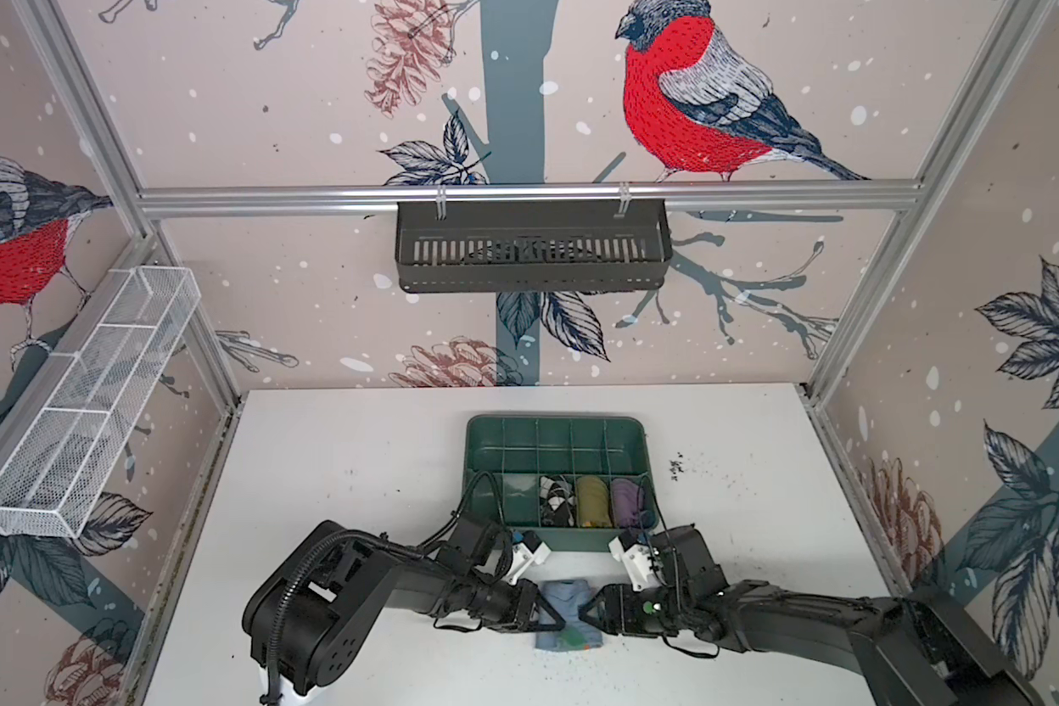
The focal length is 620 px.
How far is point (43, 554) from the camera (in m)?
0.77
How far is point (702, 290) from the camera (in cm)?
110.7
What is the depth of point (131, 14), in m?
0.78
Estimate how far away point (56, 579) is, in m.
0.80
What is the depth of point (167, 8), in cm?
77.7
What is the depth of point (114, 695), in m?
0.90
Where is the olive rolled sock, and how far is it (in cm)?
(593, 502), 98.6 cm
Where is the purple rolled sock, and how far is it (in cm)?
(627, 495), 98.7 cm
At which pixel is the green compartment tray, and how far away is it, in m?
(613, 447), 1.129 m
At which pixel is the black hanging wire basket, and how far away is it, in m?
(475, 245), 1.075 m
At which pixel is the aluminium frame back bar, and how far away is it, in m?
(870, 198), 0.936 m
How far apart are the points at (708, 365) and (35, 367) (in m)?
1.09
